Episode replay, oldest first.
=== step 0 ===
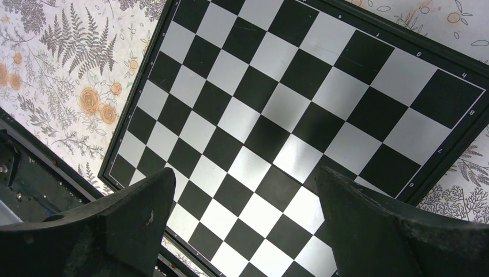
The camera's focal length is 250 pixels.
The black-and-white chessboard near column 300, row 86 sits 120 mm from the gripper's fingertips.
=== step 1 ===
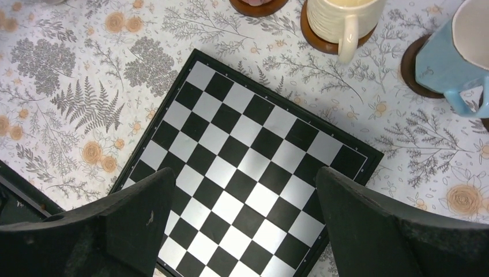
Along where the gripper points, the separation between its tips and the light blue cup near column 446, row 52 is 150 mm.
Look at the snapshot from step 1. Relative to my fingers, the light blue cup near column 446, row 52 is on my right.
